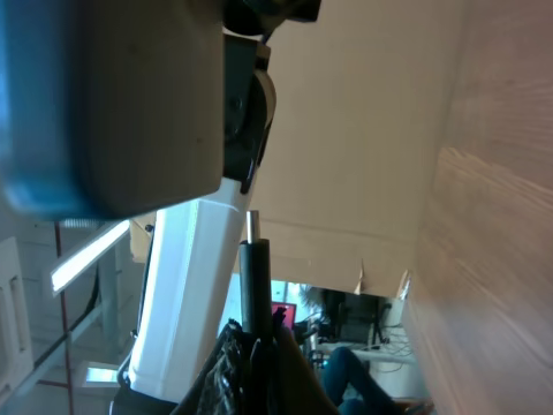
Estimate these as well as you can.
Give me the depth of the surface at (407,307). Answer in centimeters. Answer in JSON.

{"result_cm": 85.9}

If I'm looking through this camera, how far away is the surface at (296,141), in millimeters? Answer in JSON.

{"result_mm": 862}

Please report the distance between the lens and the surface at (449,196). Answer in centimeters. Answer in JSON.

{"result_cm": 71.1}

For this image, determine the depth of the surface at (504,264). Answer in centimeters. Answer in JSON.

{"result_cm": 50.5}

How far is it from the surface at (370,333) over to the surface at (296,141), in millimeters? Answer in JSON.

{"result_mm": 3208}

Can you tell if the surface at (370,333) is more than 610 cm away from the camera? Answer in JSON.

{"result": false}

